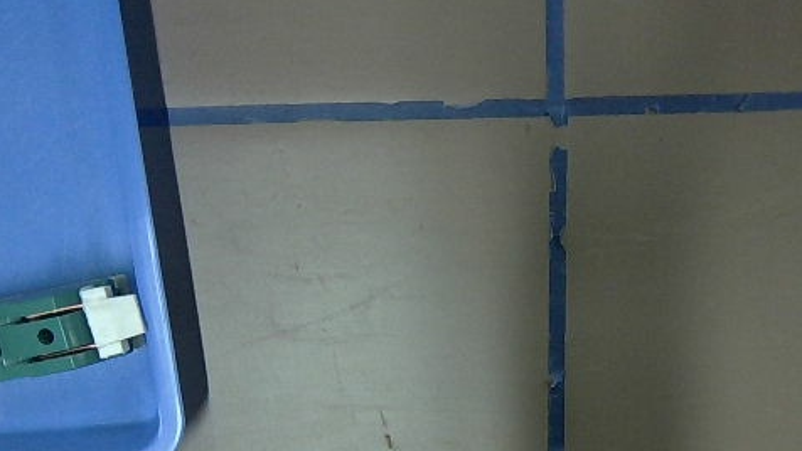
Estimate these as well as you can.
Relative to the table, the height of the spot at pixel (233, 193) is 0.0 inches.
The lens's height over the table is 17.7 inches.
